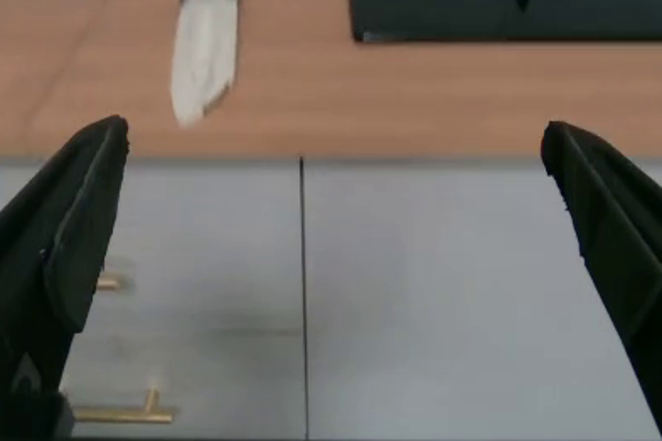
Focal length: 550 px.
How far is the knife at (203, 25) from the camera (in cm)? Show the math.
Physical size ≈ 4.2 cm
Edge pixels: (178, 22), (238, 30)
Apparent size = √((238 − 178)² + (30 − 22)²) = 61 px
Depth = focal length × physical size / apparent size = 550 × 4.2 / 61 = 37.9 cm
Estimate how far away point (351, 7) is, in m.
0.40
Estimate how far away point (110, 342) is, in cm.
54.5
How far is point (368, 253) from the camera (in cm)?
43.2
